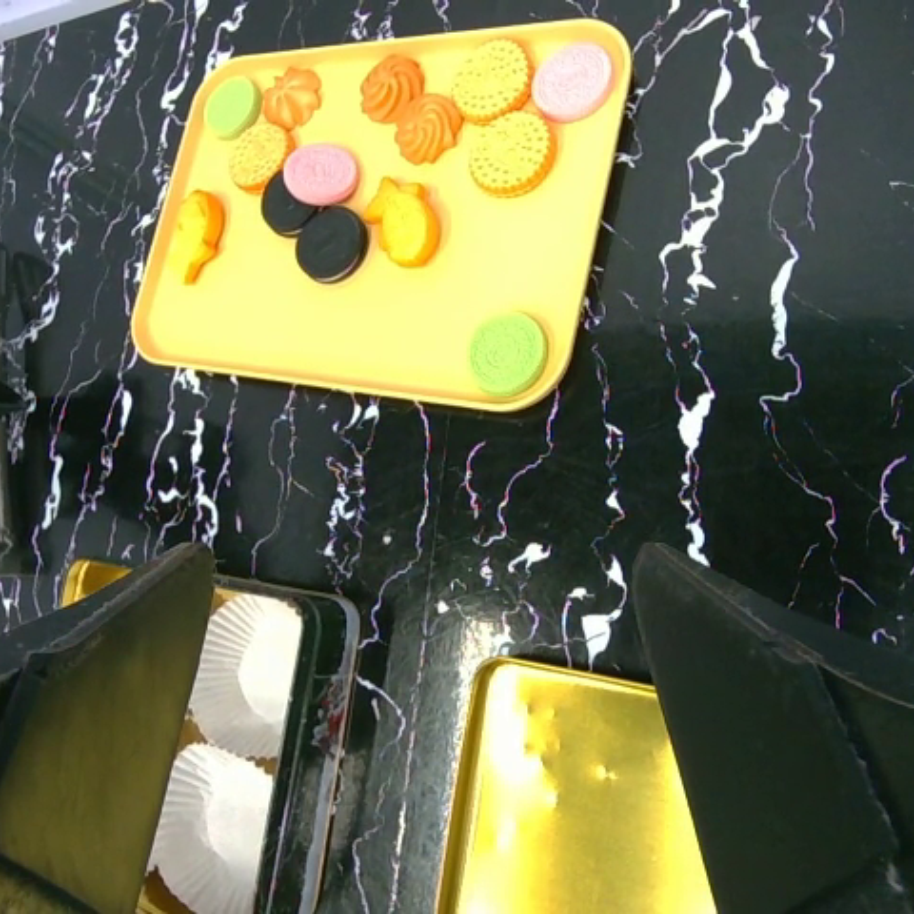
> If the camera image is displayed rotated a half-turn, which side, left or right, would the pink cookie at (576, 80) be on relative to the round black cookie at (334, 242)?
left
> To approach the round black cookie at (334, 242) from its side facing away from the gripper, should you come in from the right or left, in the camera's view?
left
